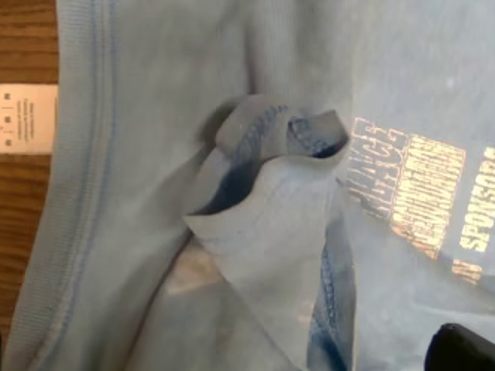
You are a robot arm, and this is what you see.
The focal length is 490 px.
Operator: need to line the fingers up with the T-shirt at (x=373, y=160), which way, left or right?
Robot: Relative to the end effector, the T-shirt at (x=373, y=160) falls on the right.
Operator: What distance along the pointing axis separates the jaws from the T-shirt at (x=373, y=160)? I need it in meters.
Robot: Counting only the direction the gripper points, the T-shirt at (x=373, y=160) is ahead of the jaw tips by 0.106m.
